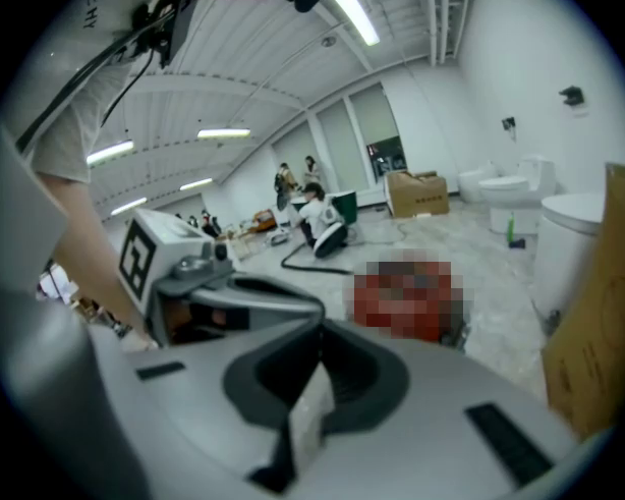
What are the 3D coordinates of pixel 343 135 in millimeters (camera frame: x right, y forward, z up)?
(701, 3002, 2667)

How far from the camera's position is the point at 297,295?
0.445ft

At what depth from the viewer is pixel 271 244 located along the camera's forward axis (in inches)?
118.80

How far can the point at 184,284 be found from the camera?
0.329 feet

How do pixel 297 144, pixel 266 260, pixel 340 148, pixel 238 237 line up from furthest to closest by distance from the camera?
pixel 297 144
pixel 340 148
pixel 238 237
pixel 266 260

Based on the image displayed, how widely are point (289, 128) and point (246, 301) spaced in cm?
485.0

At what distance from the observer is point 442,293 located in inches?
9.39

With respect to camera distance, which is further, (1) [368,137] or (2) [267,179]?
(2) [267,179]

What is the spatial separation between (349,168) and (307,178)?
111.0 cm

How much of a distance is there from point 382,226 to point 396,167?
1.820m

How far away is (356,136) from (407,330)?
3.807 m

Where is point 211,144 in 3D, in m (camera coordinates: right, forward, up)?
(-2.488, 2.867, 2.529)

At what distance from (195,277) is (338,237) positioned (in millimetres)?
1562

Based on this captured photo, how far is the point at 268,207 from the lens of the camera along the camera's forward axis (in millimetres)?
5204

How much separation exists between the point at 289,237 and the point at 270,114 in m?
3.135

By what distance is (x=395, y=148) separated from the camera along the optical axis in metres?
2.545

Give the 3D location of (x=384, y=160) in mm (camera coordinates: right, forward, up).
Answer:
(1543, 2803, 1945)

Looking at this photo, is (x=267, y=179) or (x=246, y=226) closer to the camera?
(x=267, y=179)

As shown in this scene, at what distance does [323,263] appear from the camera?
5.043 ft

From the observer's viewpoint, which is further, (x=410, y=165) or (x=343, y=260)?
(x=410, y=165)

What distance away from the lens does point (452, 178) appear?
204.8 cm

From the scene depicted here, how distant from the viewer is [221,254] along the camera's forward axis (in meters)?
0.153

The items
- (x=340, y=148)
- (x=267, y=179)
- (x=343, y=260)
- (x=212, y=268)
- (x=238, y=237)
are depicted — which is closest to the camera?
(x=212, y=268)
